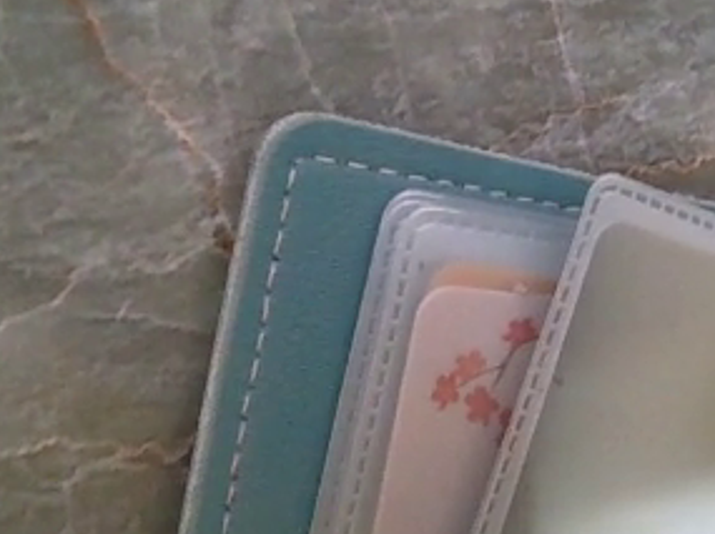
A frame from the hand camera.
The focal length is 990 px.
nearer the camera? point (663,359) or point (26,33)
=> point (26,33)
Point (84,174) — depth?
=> 3.4 inches
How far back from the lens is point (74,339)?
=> 3.5 inches
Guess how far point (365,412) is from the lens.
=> 3.7 inches
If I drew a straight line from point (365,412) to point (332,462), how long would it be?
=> 0.2 inches
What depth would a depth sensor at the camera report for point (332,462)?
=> 3.8 inches
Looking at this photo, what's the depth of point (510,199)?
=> 3.8 inches
